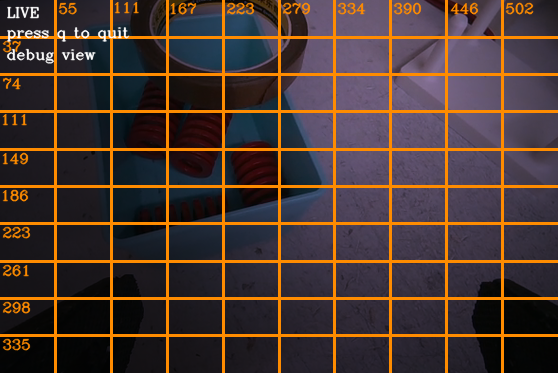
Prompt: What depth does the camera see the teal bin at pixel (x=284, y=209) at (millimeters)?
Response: In this image, the depth of the teal bin at pixel (x=284, y=209) is roughly 193 mm.

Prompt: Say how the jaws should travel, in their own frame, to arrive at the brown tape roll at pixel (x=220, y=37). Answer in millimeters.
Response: Seen from the gripper's frame, the fingertips reach the brown tape roll at pixel (x=220, y=37) by moving 65 mm left, 44 mm up and 197 mm forward.

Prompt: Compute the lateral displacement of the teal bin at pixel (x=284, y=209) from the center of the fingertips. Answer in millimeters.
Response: The lateral move that lines the hand up with the teal bin at pixel (x=284, y=209) is 15 mm left.

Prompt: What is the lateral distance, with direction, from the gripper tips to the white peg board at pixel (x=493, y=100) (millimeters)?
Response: The horizontal offset in the image from the tool tip to the white peg board at pixel (x=493, y=100) is 162 mm right.

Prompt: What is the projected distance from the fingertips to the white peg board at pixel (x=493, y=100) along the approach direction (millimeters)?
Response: In the pointing direction, the distance still to close between the jaws and the white peg board at pixel (x=493, y=100) is 255 mm.

